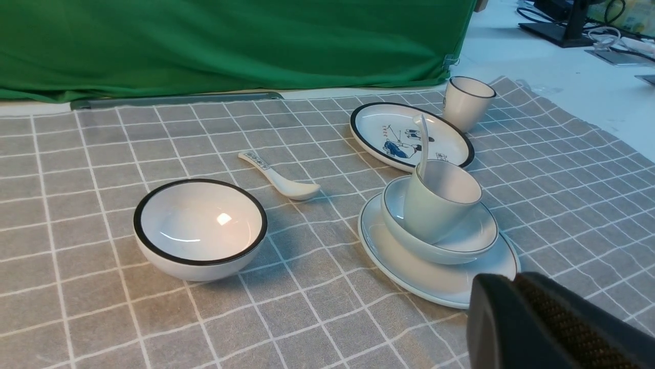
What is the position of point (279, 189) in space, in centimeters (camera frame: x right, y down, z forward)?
(-5.8, -0.1, 54.0)

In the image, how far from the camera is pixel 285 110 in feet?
2.327

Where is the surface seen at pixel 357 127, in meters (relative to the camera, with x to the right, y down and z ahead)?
(0.043, -0.094, 0.695)

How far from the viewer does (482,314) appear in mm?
106

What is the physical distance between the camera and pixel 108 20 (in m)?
0.558

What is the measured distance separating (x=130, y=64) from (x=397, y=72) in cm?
46.3

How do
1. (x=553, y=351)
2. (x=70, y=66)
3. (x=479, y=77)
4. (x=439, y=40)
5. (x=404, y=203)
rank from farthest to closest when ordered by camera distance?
(x=479, y=77) > (x=439, y=40) > (x=70, y=66) > (x=404, y=203) > (x=553, y=351)

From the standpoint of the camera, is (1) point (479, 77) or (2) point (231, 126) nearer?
(2) point (231, 126)

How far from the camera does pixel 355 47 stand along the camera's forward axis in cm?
77.1

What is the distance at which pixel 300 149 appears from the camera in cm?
63.3

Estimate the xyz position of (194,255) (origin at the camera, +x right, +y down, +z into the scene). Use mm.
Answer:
(-118, 58, 408)

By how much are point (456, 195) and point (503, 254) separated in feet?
0.325

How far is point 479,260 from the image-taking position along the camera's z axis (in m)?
0.518

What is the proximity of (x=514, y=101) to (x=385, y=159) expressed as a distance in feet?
1.532

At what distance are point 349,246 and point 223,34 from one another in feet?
1.160

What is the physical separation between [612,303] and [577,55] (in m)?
1.074

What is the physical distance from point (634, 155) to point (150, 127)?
0.849 metres

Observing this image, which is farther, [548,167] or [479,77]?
[479,77]

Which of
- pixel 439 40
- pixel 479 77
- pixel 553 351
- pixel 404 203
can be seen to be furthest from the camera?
pixel 479 77

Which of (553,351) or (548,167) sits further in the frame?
(548,167)

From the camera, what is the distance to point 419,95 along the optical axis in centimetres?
87.2

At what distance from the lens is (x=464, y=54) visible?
3.736ft

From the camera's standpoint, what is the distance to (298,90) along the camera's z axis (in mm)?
774
